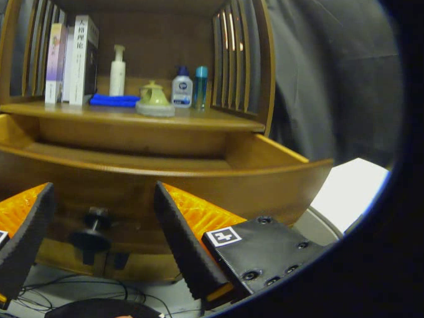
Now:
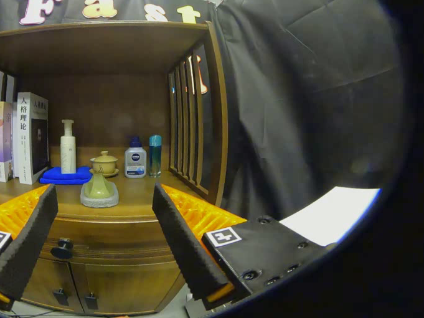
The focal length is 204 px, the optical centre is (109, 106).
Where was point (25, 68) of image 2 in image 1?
[77, 4]
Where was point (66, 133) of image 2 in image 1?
[117, 59]
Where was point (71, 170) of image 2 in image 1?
[121, 94]
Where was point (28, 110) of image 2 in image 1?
[86, 31]
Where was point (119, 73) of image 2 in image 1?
[168, 13]
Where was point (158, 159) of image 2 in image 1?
[203, 93]
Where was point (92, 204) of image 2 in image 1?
[150, 112]
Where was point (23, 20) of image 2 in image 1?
out of view
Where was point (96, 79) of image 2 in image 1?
[145, 17]
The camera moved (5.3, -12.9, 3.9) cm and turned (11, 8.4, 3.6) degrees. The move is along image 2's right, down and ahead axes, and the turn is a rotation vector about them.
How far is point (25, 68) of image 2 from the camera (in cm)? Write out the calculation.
Match in image 1: (77, 4)
Lens distortion: too large to triangulate
Depth by eye ≈ 58.5 cm
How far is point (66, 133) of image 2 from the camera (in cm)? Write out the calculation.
Match in image 1: (117, 59)
Lens distortion: too large to triangulate
Depth by eye ≈ 57.0 cm
